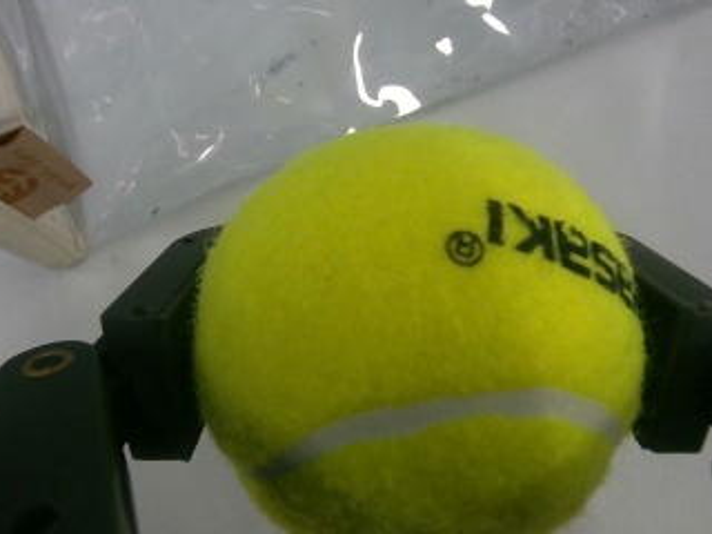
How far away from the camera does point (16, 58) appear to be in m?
0.17

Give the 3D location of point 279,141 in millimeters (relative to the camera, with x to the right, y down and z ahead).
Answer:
(-24, -40, 155)

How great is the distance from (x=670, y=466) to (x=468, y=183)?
117 millimetres

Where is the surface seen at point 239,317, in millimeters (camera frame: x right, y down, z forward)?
(-16, 7, 65)

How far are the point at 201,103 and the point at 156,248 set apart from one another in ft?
0.16

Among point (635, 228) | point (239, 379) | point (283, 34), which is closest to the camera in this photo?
point (239, 379)

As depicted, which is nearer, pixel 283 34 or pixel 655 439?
pixel 655 439

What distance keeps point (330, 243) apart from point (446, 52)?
11.9cm

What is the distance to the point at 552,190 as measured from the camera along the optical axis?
0.07m

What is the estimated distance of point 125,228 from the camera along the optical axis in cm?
15.4

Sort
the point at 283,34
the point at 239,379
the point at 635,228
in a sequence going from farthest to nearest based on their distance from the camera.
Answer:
1. the point at 283,34
2. the point at 635,228
3. the point at 239,379

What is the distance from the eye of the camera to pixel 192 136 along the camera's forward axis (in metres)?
0.16

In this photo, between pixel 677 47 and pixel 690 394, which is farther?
pixel 677 47

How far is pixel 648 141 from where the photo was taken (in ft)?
0.48

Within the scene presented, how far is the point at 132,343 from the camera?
72 millimetres

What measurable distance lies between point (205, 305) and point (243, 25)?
12.8 cm

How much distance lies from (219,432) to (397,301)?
3.3cm

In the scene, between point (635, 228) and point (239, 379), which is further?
point (635, 228)

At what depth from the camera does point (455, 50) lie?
155 millimetres

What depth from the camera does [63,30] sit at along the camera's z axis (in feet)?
0.56

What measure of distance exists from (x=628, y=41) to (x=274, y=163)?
0.12m

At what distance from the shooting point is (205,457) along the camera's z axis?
0.459 feet

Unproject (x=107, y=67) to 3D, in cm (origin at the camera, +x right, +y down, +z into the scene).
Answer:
(-8.5, -6.8, 16.6)
